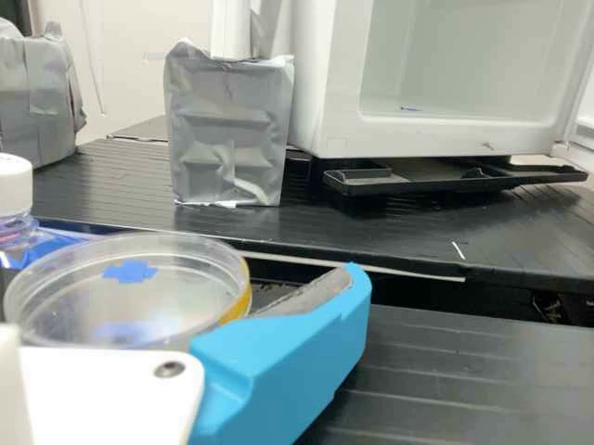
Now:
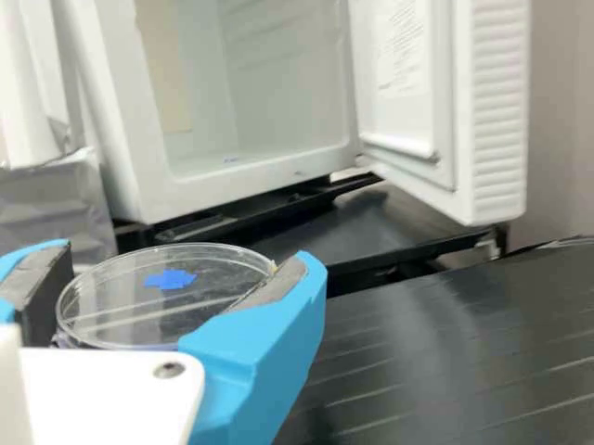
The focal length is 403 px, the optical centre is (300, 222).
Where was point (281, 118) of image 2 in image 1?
[468, 75]
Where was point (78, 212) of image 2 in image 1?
[258, 125]
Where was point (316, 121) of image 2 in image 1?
[517, 89]
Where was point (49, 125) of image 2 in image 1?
[250, 21]
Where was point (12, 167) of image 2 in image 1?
[211, 55]
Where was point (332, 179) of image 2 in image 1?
[514, 162]
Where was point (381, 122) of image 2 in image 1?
out of view
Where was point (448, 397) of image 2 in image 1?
out of view
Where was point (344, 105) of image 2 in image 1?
[567, 76]
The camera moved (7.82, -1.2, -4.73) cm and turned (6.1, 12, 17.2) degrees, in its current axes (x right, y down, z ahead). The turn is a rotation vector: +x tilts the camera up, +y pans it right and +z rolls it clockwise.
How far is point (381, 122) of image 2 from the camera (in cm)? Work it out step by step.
Match in image 1: out of view, so can't triangulate
Depth by eye ~ 44.7 cm
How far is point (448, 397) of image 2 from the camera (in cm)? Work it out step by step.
Match in image 1: out of view, so can't triangulate
Depth by eye ~ 16.2 cm
